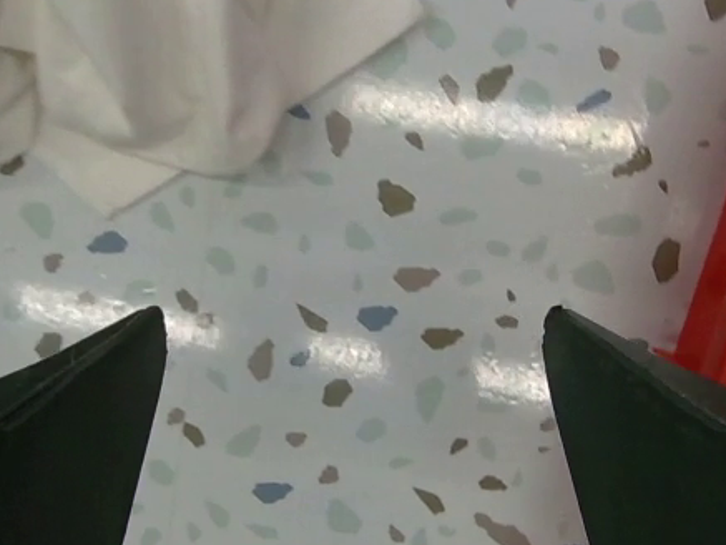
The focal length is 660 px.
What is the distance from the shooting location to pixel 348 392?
1.045ft

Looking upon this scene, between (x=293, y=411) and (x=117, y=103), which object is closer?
(x=117, y=103)

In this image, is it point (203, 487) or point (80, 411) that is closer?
point (80, 411)

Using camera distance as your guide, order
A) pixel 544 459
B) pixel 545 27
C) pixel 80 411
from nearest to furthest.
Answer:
pixel 80 411, pixel 545 27, pixel 544 459

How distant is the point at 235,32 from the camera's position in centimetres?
25.7

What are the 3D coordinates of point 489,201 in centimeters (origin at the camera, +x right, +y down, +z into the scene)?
(5.8, -3.3, 30.2)

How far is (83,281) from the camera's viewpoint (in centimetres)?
32.0

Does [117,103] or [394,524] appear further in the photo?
[394,524]

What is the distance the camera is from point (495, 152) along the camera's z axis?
0.30 metres

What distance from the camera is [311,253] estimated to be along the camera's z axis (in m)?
0.31

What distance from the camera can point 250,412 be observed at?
32.3 cm

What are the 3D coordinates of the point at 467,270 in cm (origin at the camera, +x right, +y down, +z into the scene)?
(4.9, -0.1, 30.7)

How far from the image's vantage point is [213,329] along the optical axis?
31.9 cm

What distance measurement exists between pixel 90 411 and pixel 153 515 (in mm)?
253

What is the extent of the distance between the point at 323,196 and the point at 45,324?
0.503 feet

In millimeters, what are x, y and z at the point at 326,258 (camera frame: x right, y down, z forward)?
(-17, -7, 311)

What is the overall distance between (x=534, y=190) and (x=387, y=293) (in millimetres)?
83

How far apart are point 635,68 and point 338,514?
9.97 inches

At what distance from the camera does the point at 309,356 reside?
1.041ft

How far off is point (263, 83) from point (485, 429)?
0.19 metres

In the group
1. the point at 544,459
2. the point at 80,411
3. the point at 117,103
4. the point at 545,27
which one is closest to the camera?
the point at 80,411

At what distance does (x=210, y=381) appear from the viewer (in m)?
0.32

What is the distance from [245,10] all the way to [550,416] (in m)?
0.23
